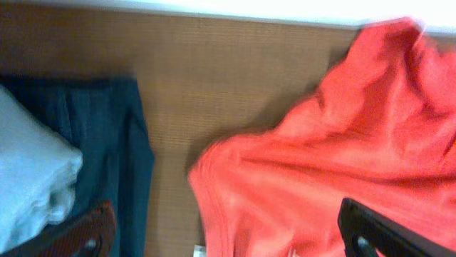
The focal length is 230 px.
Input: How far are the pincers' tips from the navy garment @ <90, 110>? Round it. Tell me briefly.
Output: Straight-line range from the fingertips to the navy garment @ <90, 110>: 0.15m.
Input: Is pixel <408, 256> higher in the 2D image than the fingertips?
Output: No.
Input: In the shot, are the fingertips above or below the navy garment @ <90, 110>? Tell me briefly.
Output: In the shot, the fingertips are below the navy garment @ <90, 110>.
